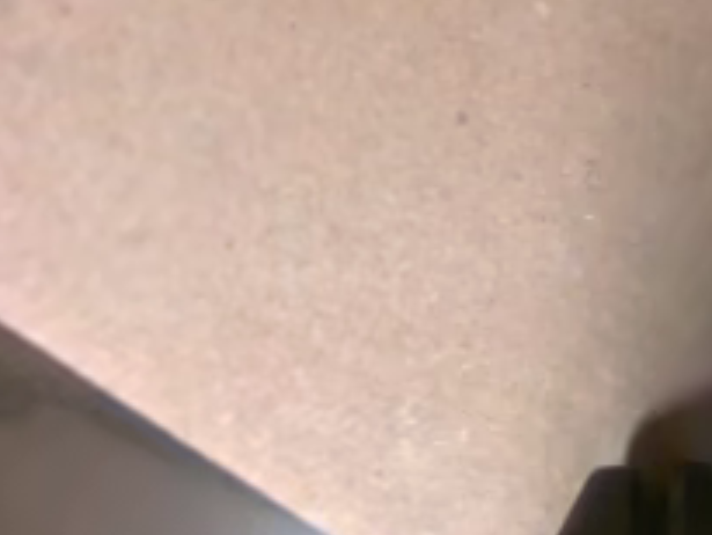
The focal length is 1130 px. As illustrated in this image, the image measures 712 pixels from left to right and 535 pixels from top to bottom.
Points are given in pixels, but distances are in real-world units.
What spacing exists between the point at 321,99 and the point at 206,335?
24mm

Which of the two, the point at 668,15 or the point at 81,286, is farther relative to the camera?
the point at 81,286

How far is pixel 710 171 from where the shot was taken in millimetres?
89

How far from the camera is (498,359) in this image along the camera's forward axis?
0.324 feet

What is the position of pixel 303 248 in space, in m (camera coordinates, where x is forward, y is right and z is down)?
(0.104, -0.004, -0.002)

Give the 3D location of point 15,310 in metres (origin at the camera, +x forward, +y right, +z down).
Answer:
(0.117, -0.031, 0.004)

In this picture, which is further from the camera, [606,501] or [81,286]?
[81,286]

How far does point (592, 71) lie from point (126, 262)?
4.7 centimetres

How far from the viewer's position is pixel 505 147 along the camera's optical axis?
9.5 cm

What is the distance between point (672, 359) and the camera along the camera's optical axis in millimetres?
93

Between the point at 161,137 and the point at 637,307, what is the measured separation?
4.6cm

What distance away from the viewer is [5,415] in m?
0.265

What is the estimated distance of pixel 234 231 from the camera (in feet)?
0.350

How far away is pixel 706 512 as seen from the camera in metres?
0.082

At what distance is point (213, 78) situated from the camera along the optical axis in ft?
0.345

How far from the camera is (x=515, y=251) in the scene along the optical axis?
96 mm

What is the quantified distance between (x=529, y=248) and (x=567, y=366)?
1.1 cm

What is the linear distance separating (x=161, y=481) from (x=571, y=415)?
0.165 metres

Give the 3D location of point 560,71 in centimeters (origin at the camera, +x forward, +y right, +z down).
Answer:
(9.2, 1.7, -1.6)

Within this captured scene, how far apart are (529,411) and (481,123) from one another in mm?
25
